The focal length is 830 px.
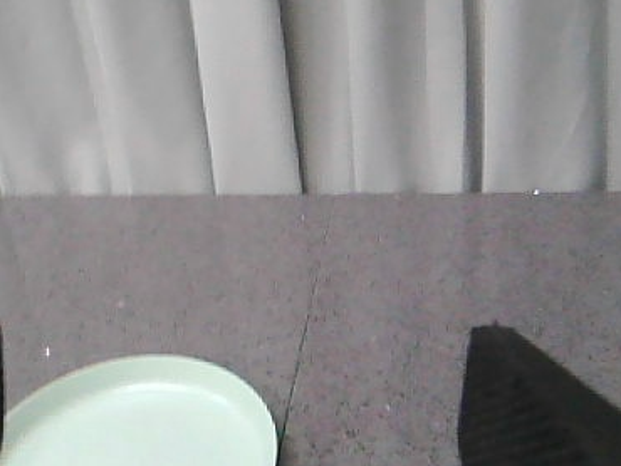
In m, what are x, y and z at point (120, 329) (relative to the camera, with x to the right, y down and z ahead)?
(-0.151, 0.077, 0.653)

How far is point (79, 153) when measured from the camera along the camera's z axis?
33.95 inches

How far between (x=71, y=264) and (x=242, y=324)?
0.198 metres

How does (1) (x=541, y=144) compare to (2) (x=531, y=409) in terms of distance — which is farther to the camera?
(1) (x=541, y=144)

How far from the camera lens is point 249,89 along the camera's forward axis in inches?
30.27

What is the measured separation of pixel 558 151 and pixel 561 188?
3.6cm

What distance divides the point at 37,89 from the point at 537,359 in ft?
2.608

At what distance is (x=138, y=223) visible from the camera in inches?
31.64

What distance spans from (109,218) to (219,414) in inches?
13.12

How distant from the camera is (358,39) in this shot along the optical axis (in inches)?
29.14

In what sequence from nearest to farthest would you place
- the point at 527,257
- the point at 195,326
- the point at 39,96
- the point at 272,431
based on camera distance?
the point at 272,431
the point at 195,326
the point at 527,257
the point at 39,96

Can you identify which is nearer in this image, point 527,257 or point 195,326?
point 195,326

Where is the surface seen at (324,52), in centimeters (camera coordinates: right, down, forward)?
(1.3, -16.8, 76.4)

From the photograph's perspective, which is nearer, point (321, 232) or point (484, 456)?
point (484, 456)

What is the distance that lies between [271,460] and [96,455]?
0.398 ft

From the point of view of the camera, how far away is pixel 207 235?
768 mm

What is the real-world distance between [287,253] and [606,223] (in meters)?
0.275

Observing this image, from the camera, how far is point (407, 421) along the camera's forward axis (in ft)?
1.796

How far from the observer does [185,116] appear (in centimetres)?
82.0

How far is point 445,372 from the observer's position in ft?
1.933

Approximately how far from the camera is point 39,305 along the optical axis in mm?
688

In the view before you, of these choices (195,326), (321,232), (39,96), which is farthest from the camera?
(39,96)

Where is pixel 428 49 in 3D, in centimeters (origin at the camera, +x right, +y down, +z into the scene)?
(10.5, -16.5, 74.5)
